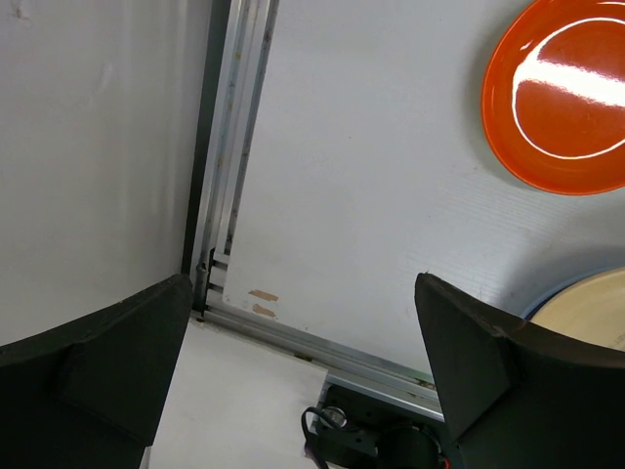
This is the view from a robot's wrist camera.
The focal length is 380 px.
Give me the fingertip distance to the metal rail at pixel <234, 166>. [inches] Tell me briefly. Something like 10.4 inches.
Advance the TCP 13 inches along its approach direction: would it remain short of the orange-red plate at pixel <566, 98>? no
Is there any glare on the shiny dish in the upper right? Yes, a bright white streak of reflected light runs across it.
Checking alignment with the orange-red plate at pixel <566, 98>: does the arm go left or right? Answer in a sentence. I'd say right.
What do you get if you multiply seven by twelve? Eighty-four
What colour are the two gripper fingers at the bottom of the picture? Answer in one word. Black
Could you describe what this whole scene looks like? A camera looks down on a white tabletop bordered by metal rails, with two dark gripper fingers reaching in from the bottom. A glossy orange-red plate sits at the upper right, and a cream-coloured round dish with a blue edge is partly visible at the lower right. Some dark cables and equipment show below the table's edge.
